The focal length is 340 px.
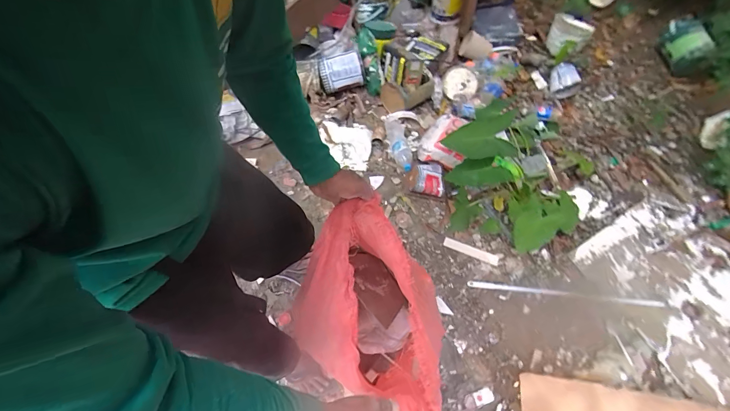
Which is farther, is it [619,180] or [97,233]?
[619,180]

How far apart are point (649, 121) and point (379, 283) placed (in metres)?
1.549

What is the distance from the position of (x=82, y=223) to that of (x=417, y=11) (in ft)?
6.560

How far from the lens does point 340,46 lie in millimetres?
1749

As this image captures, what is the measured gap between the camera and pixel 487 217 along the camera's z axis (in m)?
1.355

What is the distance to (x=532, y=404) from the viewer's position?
1.042 meters

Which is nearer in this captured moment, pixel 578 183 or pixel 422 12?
pixel 578 183

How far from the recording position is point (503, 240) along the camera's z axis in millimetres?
1311

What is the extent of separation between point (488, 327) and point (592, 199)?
689mm

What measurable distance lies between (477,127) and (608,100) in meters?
0.811

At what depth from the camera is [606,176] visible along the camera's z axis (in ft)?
4.573

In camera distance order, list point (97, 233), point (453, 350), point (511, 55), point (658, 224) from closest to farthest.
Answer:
point (97, 233)
point (453, 350)
point (658, 224)
point (511, 55)

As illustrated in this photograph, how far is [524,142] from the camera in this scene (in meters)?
1.407

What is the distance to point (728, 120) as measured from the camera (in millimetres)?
1295

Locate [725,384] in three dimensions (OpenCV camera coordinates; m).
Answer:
(1.068, 0.529, 1.002)

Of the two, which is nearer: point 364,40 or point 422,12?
point 364,40

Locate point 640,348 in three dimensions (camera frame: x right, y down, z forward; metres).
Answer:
(0.899, 0.466, 1.104)

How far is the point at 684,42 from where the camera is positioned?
1503 millimetres

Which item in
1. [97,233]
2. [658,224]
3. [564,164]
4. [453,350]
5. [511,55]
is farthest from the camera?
[511,55]

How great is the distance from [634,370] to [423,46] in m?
1.575

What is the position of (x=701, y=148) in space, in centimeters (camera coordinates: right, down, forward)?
(133.9, -22.7, 134.8)

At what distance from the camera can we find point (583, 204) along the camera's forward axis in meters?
1.360

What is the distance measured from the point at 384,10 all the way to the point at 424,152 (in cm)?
82.6
